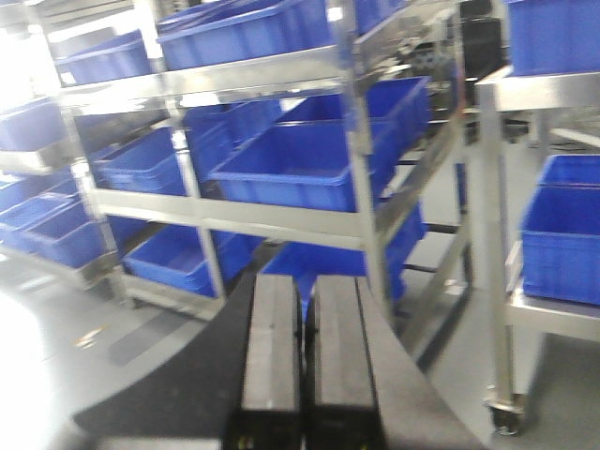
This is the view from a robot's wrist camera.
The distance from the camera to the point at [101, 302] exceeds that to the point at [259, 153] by 57 cm.
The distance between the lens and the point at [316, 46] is 114 cm.
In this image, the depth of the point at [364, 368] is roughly 8 cm.
